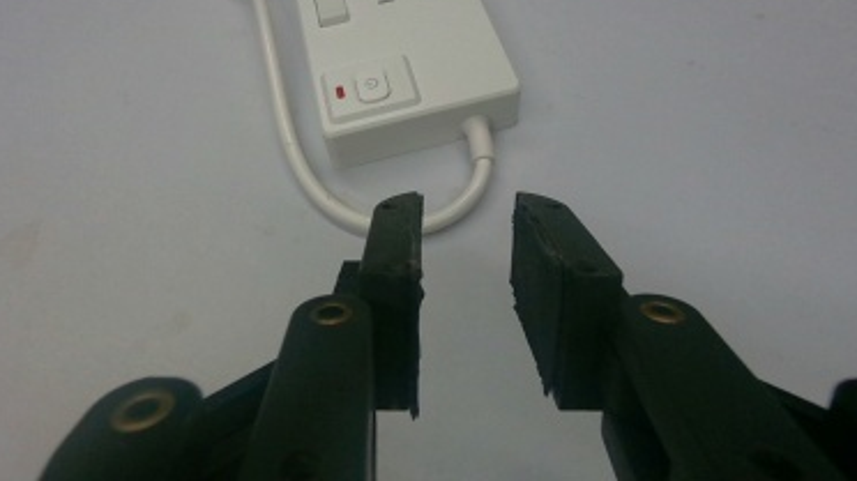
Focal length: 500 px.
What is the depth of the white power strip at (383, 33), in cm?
22.8
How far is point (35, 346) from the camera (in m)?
0.192
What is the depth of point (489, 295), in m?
0.191
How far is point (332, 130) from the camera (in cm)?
20.4
